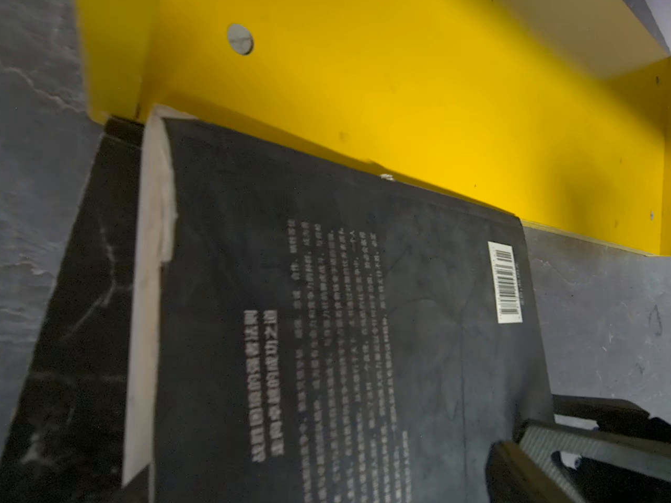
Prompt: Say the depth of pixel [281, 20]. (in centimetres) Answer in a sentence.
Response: The image puts pixel [281, 20] at a depth of 14.0 cm.

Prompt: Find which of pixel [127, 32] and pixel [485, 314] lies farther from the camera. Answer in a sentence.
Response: Comparing how far pixel [127, 32] and pixel [485, 314] are from the camera, the farther is pixel [485, 314].

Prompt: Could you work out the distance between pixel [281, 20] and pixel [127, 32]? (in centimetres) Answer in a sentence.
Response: The straight-line distance between pixel [281, 20] and pixel [127, 32] is 8.6 cm.

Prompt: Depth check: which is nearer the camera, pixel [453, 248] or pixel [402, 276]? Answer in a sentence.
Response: In the depth comparison of pixel [453, 248] and pixel [402, 276], the closer one is pixel [402, 276].

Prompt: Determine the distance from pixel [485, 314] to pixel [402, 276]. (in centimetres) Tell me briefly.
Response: Straight-line distance, pixel [485, 314] to pixel [402, 276]: 5.9 cm.

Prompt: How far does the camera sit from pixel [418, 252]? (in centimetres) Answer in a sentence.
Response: Pixel [418, 252] is at a depth of 15.2 cm.

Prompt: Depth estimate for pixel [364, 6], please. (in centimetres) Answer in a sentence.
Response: Pixel [364, 6] lies at roughly 16.2 cm from the camera.

